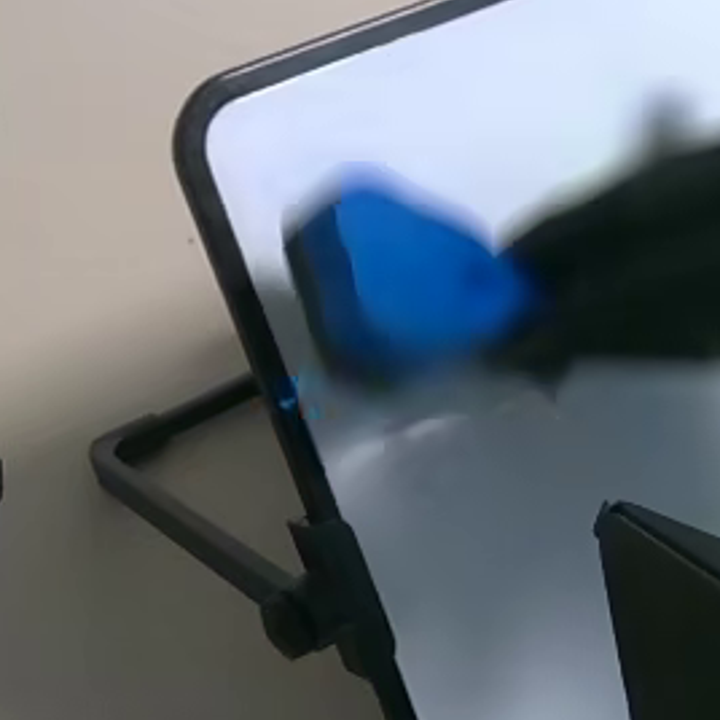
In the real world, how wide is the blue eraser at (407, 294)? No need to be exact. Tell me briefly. Around 0.04 metres, I'd say.
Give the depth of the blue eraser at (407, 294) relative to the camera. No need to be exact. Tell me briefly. I'd estimate 0.19 metres.
